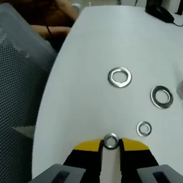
The depth of the small washer at [111, 141] is 12.3 cm.
Behind the spot at [151, 146], at a greater camera distance, sits the spot at [55, 83], by 6.9 cm.
In this image, the depth of the spot at [93, 143] is roughly 9.6 cm.
The spot at [93, 143] and the small washer at [111, 141] sit about 3.6 cm from each other.
Along the camera's viewing axis, the spot at [136, 67] is 16.9 cm out.
Measured from the camera, the spot at [91, 49] is 20.7 cm away.
